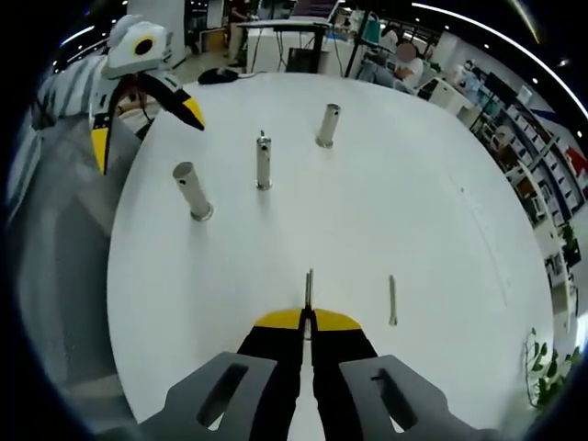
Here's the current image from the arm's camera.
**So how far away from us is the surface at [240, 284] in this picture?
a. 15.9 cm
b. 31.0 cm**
a

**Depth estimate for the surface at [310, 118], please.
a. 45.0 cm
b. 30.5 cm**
b

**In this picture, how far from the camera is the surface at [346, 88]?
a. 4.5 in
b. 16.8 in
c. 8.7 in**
b

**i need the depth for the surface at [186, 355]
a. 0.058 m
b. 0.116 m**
b

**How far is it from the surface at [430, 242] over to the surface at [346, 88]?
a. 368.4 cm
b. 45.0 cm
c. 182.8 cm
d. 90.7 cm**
b

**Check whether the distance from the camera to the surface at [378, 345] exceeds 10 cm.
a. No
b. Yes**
b

